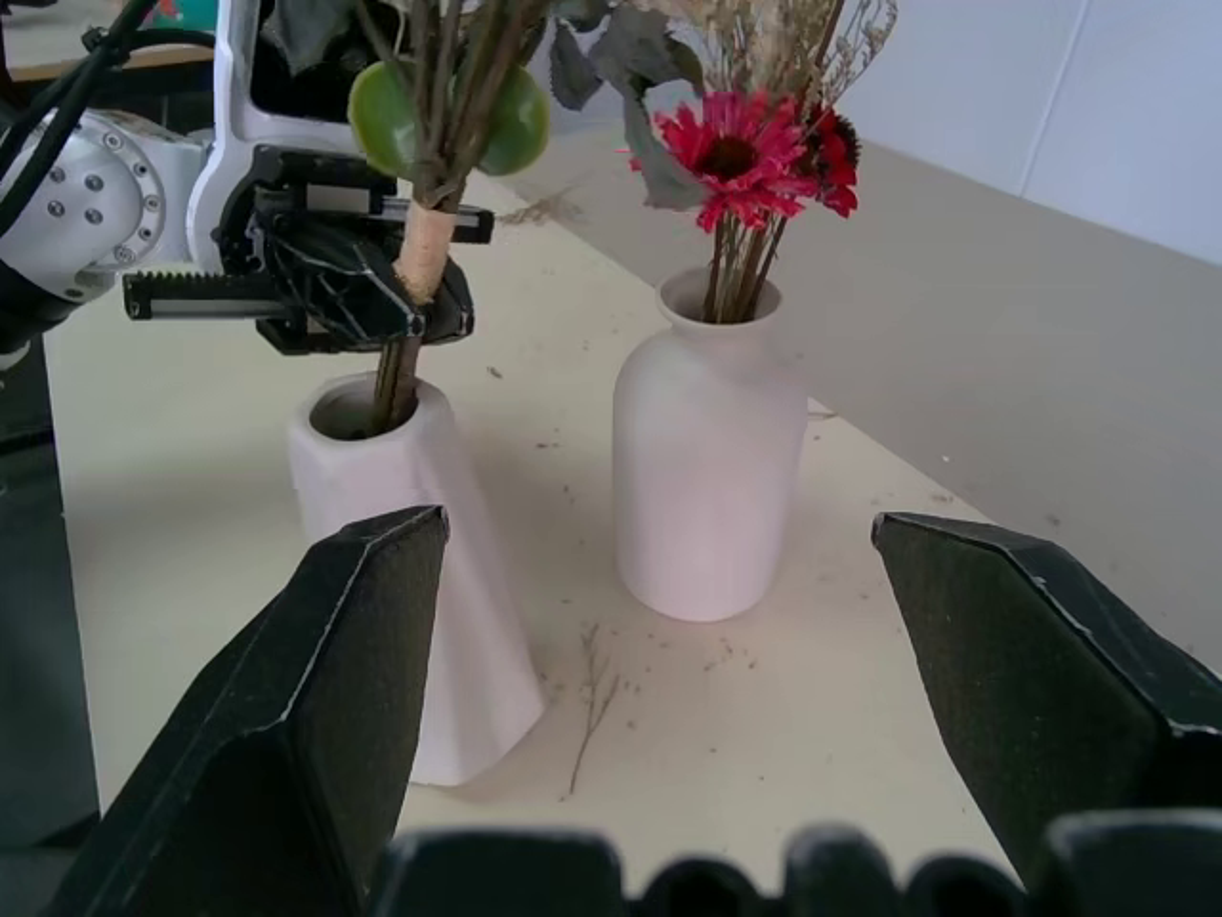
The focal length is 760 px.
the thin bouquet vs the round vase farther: the round vase
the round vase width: 74 mm
